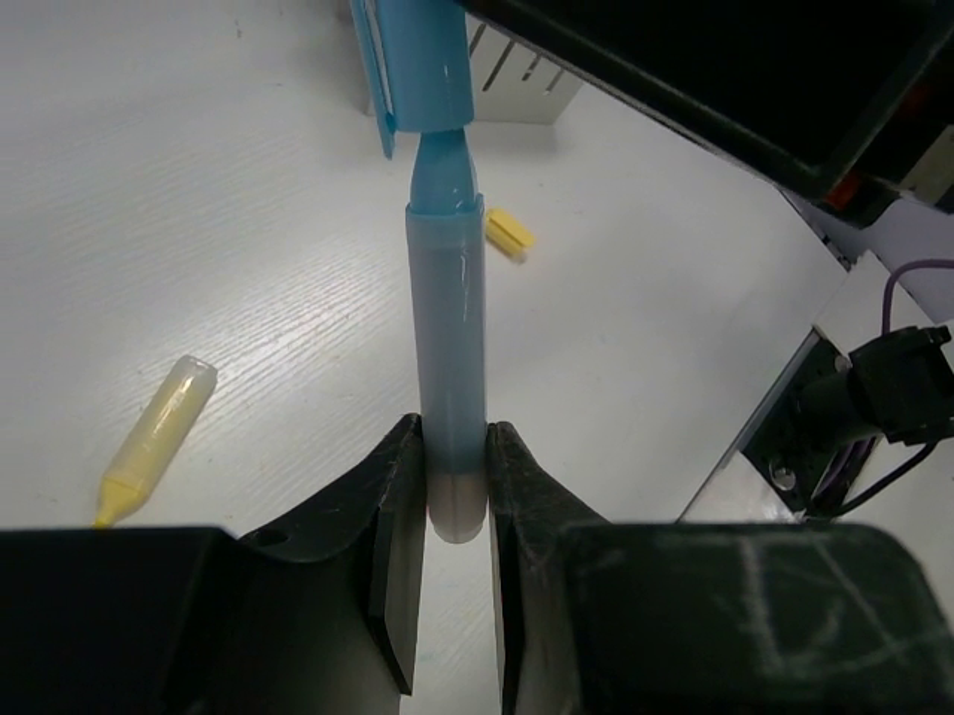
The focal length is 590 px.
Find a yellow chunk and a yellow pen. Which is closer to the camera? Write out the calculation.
Yellow chunk: pixel (509, 231), depth ≈ 46.3 cm
Yellow pen: pixel (154, 435), depth ≈ 30.5 cm
Depths: 30.5 < 46.3
Closer: yellow pen
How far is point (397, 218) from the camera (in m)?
0.440
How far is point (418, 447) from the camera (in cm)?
12.0
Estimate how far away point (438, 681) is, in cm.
32.9
